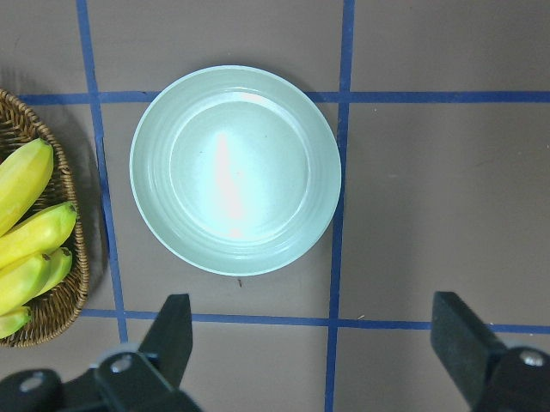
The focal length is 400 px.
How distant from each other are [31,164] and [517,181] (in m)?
0.44

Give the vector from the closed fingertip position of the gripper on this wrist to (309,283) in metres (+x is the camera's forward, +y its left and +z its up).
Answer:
(0.266, -0.018, -0.045)

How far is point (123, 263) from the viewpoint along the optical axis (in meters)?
0.43

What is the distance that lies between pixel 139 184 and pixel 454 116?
300mm

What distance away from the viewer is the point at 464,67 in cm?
35.5

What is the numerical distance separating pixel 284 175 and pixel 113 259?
208mm

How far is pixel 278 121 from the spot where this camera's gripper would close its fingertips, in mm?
244

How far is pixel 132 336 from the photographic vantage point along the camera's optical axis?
46.1 cm

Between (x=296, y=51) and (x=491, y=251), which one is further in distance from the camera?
(x=491, y=251)

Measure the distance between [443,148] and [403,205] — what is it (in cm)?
6.6

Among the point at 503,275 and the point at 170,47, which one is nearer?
the point at 170,47

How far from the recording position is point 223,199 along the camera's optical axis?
0.40 meters

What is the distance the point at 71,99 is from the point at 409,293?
1.279 ft

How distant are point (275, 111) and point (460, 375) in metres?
0.29

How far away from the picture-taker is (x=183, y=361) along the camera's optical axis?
0.437 feet

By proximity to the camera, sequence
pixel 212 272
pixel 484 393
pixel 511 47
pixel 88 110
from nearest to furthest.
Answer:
pixel 484 393
pixel 511 47
pixel 88 110
pixel 212 272

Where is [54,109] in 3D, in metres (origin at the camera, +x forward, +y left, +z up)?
(0.391, 0.222, 0.093)

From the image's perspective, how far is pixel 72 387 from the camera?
0.10 meters

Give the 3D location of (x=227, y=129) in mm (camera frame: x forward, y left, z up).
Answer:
(379, 51, 71)

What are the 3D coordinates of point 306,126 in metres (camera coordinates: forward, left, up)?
(0.365, -0.022, 0.071)

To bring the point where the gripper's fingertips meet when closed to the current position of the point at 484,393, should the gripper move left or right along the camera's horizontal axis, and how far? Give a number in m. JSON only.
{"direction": "right", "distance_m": 0.031}

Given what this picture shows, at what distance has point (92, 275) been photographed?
1.447 feet

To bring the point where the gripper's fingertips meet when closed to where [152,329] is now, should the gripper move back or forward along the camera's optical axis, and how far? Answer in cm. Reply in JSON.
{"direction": "back", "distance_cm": 4.1}

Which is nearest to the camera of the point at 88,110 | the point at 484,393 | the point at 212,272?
the point at 484,393

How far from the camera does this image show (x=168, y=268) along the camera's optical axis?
1.418 ft

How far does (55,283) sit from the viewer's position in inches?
15.40
